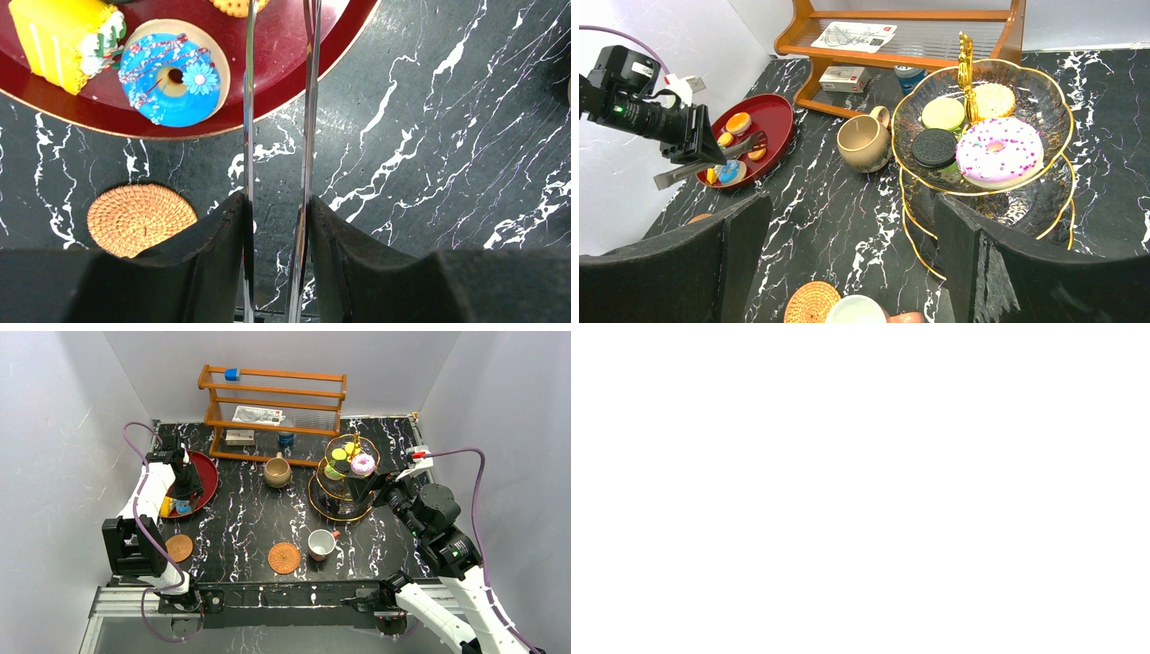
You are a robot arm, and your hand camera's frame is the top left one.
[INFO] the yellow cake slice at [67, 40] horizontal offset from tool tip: 11.0 cm left
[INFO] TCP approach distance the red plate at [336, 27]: 11.6 cm
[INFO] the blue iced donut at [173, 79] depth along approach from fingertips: 9.2 cm
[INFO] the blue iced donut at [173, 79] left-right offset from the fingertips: 7.1 cm left
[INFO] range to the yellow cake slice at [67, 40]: 15.2 cm
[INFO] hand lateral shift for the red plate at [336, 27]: 4.1 cm right
